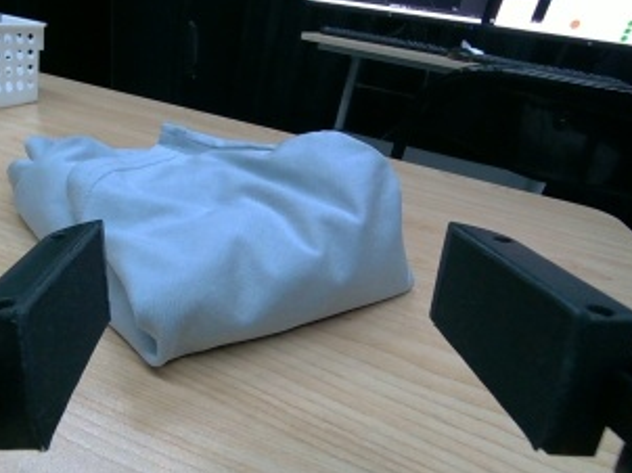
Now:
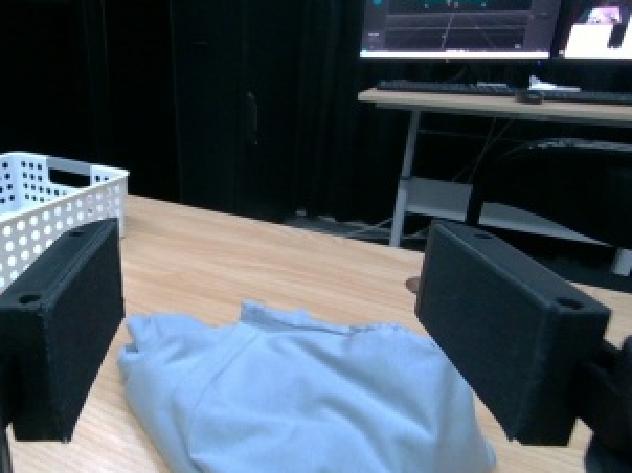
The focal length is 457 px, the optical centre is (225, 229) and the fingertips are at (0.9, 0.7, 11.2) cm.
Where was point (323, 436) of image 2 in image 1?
[240, 216]
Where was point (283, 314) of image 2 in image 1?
[207, 137]
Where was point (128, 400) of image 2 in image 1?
[18, 212]
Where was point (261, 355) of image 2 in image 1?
[178, 163]
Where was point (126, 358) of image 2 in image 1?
[17, 165]
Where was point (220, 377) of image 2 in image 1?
[128, 171]
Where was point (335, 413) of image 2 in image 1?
[256, 201]
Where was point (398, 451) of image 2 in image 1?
[322, 230]
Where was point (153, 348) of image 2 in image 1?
[51, 151]
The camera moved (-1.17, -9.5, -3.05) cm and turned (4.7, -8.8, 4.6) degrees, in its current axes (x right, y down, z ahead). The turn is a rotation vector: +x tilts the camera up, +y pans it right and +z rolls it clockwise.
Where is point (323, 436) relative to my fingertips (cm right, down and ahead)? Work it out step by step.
Same point in image 1: (240, 216)
Lens distortion: small
Corrected for the turn = (240, 216) rotated by (-4.7, 8.8, -4.6) degrees = (312, 250)
Shift in y = 250 − 436 = -186 px
Pixels from centre = 250 − 229 = 21 px
Depth = (focal length × move down − pixels from centre × move ahead) ÷ shift = (457 × (-9.5) − 21 × (-3.05)) ÷ (-186) = (-4341.5 − (-64.05)) ÷ (-186) = -4277.45 ÷ (-186) = 23.0 cm
Right of the camera = (x − centre x) × depth ÷ focal length = (323 − 225) × 23.0 ÷ 457 = 4.9 cm
Down from the camera = (y − centre y) × depth ÷ focal length = (436 − 229) × 23.0 ÷ 457 = 10.4 cm
Offset = (right, down, depth) − fingertips = (4.9, 10.4, 23.0) − (0.9, 0.7, 11.2) = (4.0, 9.7, 11.8) cm
Between the fingers? no
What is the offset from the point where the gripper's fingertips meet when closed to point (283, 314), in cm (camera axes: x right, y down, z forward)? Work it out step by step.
Same point in image 1: (207, 137)
Lens distortion: small
Corrected for the turn = (207, 137) rotated by (-4.7, 8.8, -4.6) degrees = (271, 174)
Shift in y = 174 − 314 = -140 px
Pixels from centre = 174 − 229 = -55 px
Depth = (focal length × move down − pixels from centre × move ahead) ÷ shift = (457 × (-9.5) − (-55) × (-3.05)) ÷ (-140) = (-4341.5 − 167.75) ÷ (-140) = -4509.25 ÷ (-140) = 32.2 cm
Right of the camera = (x − centre x) × depth ÷ focal length = (283 − 225) × 32.2 ÷ 457 = 4.1 cm
Down from the camera = (y − centre y) × depth ÷ focal length = (314 − 229) × 32.2 ÷ 457 = 6.0 cm
Offset = (right, down, depth) − fingertips = (4.1, 6.0, 32.2) − (0.9, 0.7, 11.2) = (3.2, 5.3, 21.0) cm
Between the fingers? no
